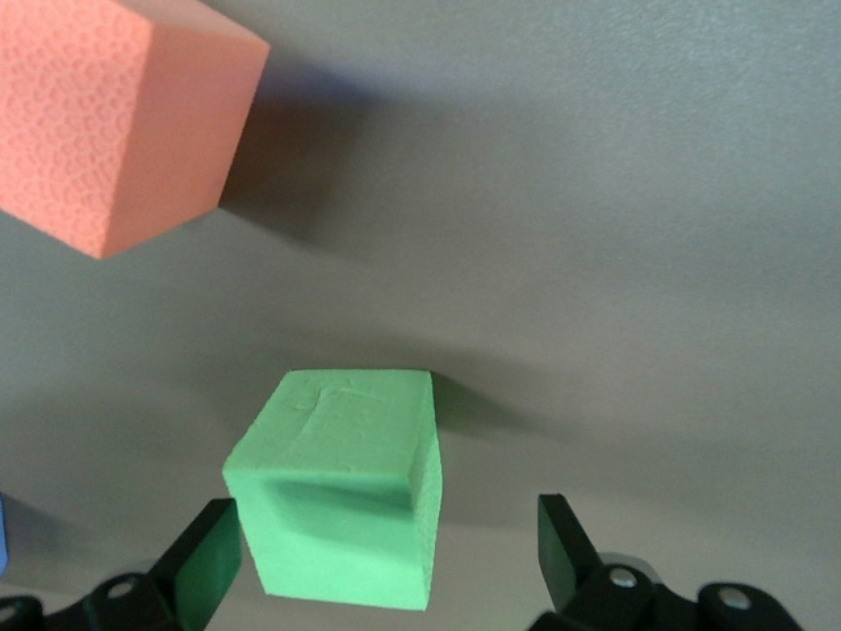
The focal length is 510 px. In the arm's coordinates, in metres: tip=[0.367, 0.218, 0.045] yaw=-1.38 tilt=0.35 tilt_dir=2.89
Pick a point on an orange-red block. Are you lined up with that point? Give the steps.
Orange-red block: pixel (113, 118)
Where the gripper would land: (390, 502)
Offset right in the image: about -0.056 m
Offset up in the image: about 0.117 m
Image right, in the arm's axes = (cos(yaw), sin(yaw)) = (cos(-1.38), sin(-1.38)) = (0.190, -0.982)
Image up, in the arm's axes = (-sin(yaw), cos(yaw)) = (0.982, 0.190)
Move = offset right * image right + offset up * image up = -0.056 * (0.190, -0.982) + 0.117 * (0.982, 0.190) = (0.104, 0.077) m
New position = tip + move = (0.367, 0.218) + (0.104, 0.077) = (0.471, 0.295) m
Distance to move = sqrt(0.104^2 + 0.077^2) = 0.129 m
Lined up (within 0.02 m)? 0.129 >= 0.02, so no
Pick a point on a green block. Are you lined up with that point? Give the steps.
Green block: pixel (342, 508)
Where the gripper would land: (390, 502)
Offset right in the image: about -0.012 m
Offset up in the image: about 0.006 m
Image right, in the arm's axes = (cos(yaw), sin(yaw)) = (cos(-1.38), sin(-1.38)) = (0.190, -0.982)
Image up, in the arm's axes = (-sin(yaw), cos(yaw)) = (0.982, 0.190)
Move = offset right * image right + offset up * image up = -0.012 * (0.190, -0.982) + 0.006 * (0.982, 0.190) = (0.004, 0.013) m
New position = tip + move = (0.367, 0.218) + (0.004, 0.013) = (0.371, 0.231) m
Distance to move = sqrt(0.004^2 + 0.013^2) = 0.014 m
Lined up (within 0.02 m)? 0.014 < 0.02, so yes
